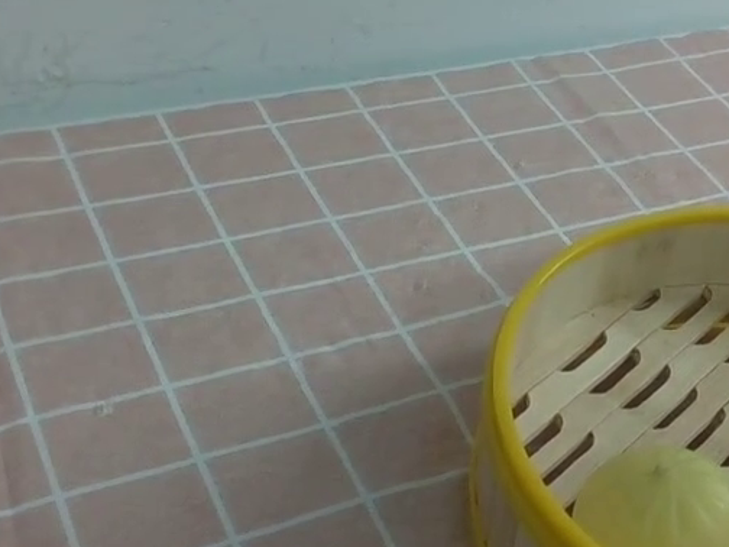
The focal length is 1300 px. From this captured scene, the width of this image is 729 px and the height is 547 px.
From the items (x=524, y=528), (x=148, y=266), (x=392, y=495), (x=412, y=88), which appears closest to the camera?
(x=524, y=528)

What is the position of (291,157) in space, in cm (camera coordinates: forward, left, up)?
(59.2, 3.2, 5.2)

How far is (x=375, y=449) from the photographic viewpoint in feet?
1.509

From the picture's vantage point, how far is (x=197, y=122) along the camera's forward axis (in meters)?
0.608

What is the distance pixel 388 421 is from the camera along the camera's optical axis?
1.542 ft

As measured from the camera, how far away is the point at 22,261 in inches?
20.73

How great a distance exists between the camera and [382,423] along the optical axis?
1.542ft

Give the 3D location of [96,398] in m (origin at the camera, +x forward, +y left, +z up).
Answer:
(0.472, 0.094, -0.044)

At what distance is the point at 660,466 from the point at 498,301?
0.151 m

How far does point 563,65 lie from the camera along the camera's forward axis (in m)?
0.671

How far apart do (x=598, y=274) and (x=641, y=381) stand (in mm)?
47

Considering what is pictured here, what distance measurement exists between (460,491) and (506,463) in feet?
0.207

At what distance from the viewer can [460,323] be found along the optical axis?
0.513 meters

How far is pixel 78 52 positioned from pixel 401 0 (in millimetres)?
167

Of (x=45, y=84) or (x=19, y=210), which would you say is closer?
(x=19, y=210)

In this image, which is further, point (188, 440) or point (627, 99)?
point (627, 99)

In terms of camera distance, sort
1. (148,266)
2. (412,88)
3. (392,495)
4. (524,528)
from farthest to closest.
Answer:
(412,88), (148,266), (392,495), (524,528)

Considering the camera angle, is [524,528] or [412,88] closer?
[524,528]

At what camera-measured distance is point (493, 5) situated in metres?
0.719

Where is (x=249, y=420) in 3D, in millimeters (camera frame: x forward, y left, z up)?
(468, 40, -52)

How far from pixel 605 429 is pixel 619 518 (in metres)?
0.060

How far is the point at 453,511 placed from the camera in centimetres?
43.9

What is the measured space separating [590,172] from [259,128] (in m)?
0.153
